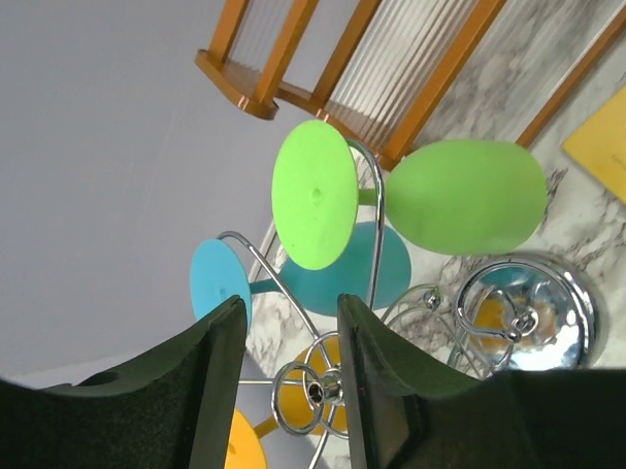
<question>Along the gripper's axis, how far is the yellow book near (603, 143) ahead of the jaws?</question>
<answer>About 9.6 in.</answer>
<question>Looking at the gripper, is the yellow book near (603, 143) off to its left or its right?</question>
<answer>Looks like right.</answer>
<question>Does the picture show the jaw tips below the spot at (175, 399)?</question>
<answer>No.</answer>
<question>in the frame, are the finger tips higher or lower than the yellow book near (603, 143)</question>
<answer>In the frame, the finger tips appear lower than the yellow book near (603, 143).</answer>
